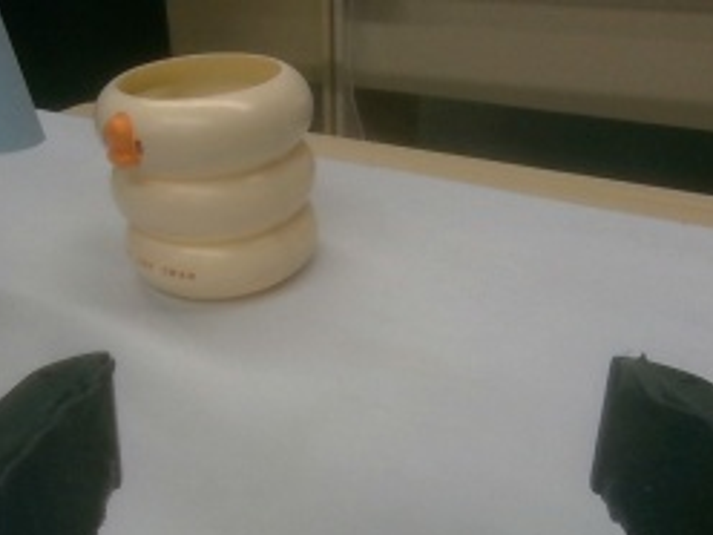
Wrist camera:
Prompt: teleop here, will the cream holder seen at (202, 116) fit between the pads at 5 cm open? Answer yes or no.
Response: no

